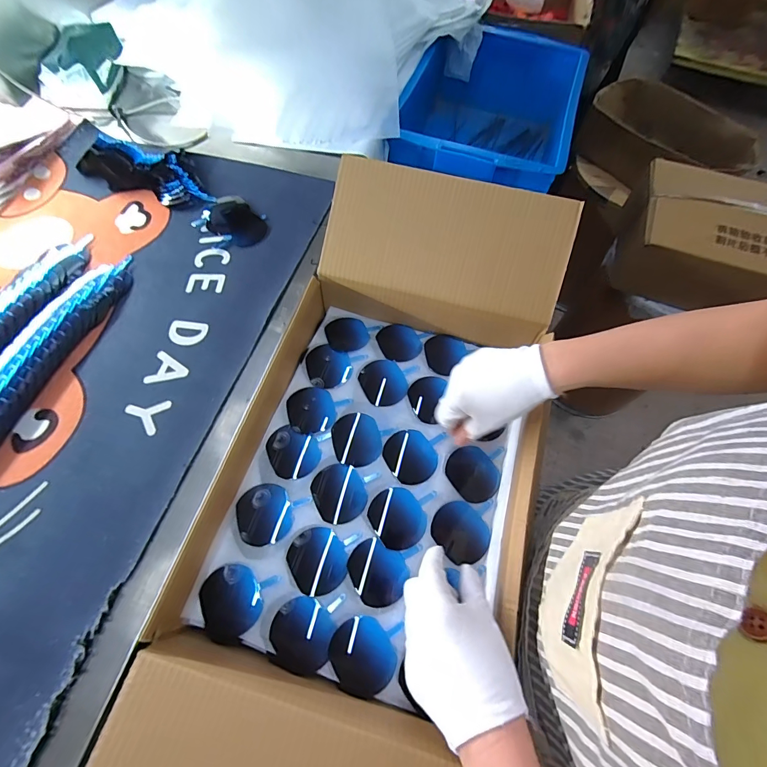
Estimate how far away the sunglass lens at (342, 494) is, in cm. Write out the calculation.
Edge pixels: (339, 463), (339, 524)
Physical size: about 6.8 cm
Apparent size = 524 - 463 = 61 px
Focal length: about 380 px
Distance from the camera = focal length * physical size / apparent size = 380 * 6.8 / 61 = 42.4 cm
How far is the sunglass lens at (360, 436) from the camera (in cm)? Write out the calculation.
Edge pixels: (357, 412), (357, 467)
Physical size: about 6.5 cm
Apparent size = 467 - 412 = 55 px
Distance from the camera = focal length * physical size / apparent size = 380 * 6.5 / 55 = 44.9 cm
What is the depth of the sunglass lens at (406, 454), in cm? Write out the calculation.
Edge pixels: (394, 433), (426, 480)
Physical size: about 6.6 cm
Apparent size = sqrt((426 - 394)^2 + (480 - 433)^2) = 57 px
Distance from the camera = focal length * physical size / apparent size = 380 * 6.6 / 57 = 44.0 cm
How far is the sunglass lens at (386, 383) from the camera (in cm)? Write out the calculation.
Edge pixels: (358, 381), (407, 382)
Physical size: about 6.2 cm
Apparent size = sqrt((407 - 358)^2 + (382 - 381)^2) = 49 px
Distance from the camera = focal length * physical size / apparent size = 380 * 6.2 / 49 = 48.1 cm
